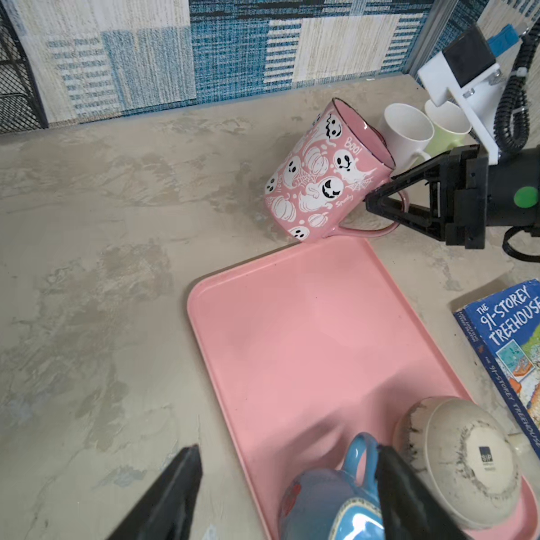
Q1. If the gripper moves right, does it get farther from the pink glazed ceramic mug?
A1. no

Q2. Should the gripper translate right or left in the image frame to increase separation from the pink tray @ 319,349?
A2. left

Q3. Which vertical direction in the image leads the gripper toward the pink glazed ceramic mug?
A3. up

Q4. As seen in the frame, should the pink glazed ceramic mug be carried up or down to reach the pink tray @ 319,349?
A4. down

